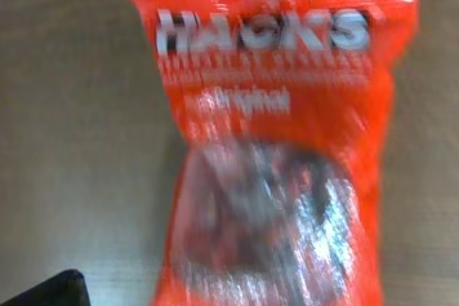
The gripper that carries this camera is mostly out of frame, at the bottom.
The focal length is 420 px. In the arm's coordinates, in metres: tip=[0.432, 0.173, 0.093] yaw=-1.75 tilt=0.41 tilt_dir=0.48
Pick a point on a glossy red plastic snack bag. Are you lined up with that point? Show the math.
Glossy red plastic snack bag: at (280, 34)
Where the gripper would land: (340, 205)
Error right in the picture ≈ -0.022 m
Error up in the picture ≈ 0.068 m
Picture right, in the arm's axes = (cos(yaw), sin(yaw)) = (cos(-1.75), sin(-1.75)) = (-0.178, -0.984)
Picture up, in the arm's axes = (-sin(yaw), cos(yaw)) = (0.984, -0.178)
Move = error right * picture right + error up * picture up = -0.022 * (-0.178, -0.984) + 0.068 * (0.984, -0.178) = (0.071, 0.010) m
Goal = tip + move = (0.432, 0.173) + (0.071, 0.010) = (0.503, 0.183) m
Length of the move = sqrt(0.071^2 + 0.010^2) = 0.072 m
Lined up (within 0.02 m)? 0.072 >= 0.02, so no
